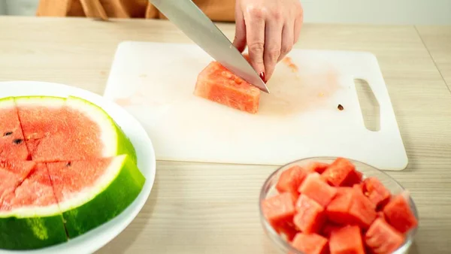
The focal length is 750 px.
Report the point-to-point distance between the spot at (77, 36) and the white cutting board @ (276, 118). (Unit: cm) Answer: 31.5 centimetres
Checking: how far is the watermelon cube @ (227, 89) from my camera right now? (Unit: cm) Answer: 89.9 centimetres
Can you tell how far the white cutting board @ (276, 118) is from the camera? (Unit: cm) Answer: 89.3 centimetres
